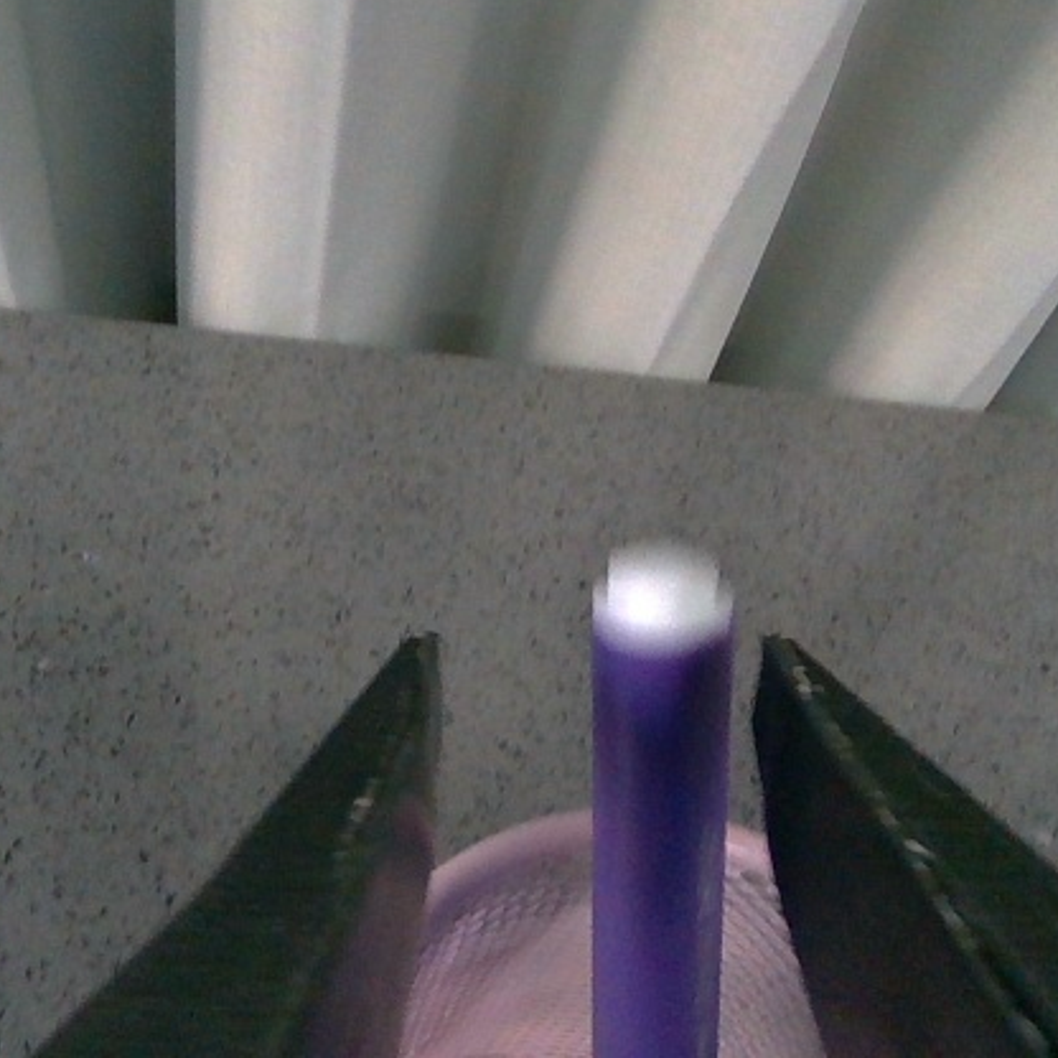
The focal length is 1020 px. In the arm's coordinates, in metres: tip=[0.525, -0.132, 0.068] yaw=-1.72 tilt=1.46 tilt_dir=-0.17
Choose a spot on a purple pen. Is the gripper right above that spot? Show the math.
Purple pen: pixel (662, 995)
Going straight down, the gripper lands at: (584, 675)
Gap right in the picture ≈ 0.013 m
Gap up in the picture ≈ -0.020 m
Picture right, in the arm's axes = (cos(yaw), sin(yaw)) = (cos(-1.72), sin(-1.72)) = (-0.149, -0.989)
Picture up, in the arm's axes = (-sin(yaw), cos(yaw)) = (0.989, -0.149)
Move = gap right * picture right + gap up * picture up = 0.013 * (-0.149, -0.989) + (-0.020) * (0.989, -0.149) = (-0.022, -0.010) m
Goal = tip + move = (0.525, -0.132) + (-0.022, -0.010) = (0.503, -0.142) m
Distance to move = sqrt((-0.022)^2 + (-0.010)^2) = 0.024 m
Lined up (within 0.02 m)? 0.024 >= 0.02, so no
